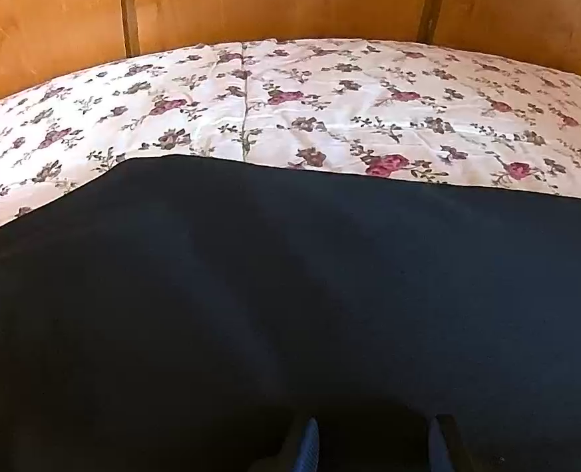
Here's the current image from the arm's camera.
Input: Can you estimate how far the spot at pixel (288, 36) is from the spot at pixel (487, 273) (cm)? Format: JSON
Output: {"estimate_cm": 42.9}
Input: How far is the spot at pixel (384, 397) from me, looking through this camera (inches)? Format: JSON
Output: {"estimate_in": 5.0}
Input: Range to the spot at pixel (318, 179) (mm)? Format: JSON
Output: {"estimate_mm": 201}
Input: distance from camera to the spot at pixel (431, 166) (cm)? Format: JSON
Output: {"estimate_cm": 26.1}
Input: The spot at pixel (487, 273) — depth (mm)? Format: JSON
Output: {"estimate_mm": 163}
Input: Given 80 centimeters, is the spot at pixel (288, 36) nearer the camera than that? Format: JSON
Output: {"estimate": true}
